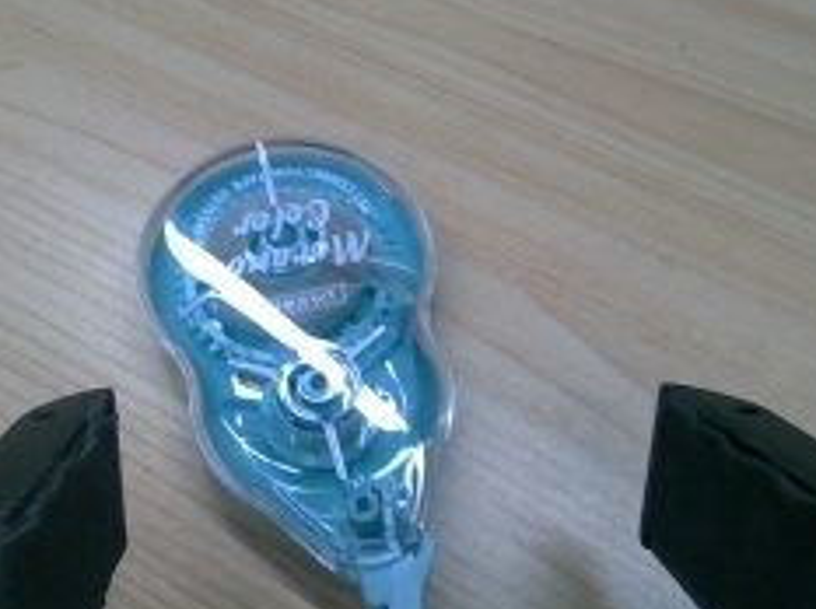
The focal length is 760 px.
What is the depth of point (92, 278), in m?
0.149
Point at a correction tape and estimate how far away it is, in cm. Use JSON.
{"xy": [285, 232], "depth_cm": 13.7}
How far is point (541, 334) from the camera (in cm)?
13.9
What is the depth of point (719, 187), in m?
0.153
